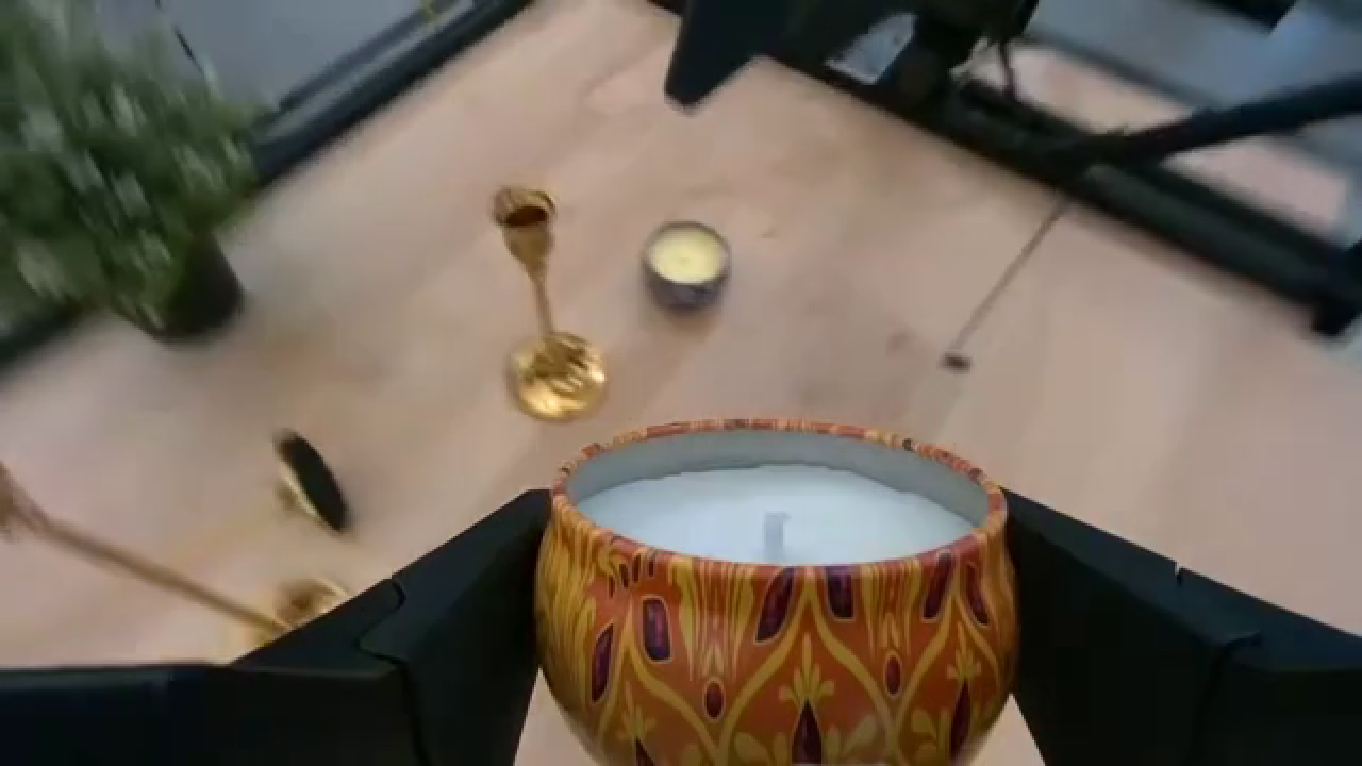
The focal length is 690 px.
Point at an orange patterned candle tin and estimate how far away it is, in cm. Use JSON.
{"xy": [777, 596], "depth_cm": 6.4}
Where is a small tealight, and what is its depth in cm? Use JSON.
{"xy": [688, 247], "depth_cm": 49.3}
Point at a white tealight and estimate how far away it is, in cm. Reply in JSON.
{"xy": [769, 513], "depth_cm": 9.7}
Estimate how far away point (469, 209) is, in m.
0.537
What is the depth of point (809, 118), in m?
0.614
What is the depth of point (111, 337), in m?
0.462
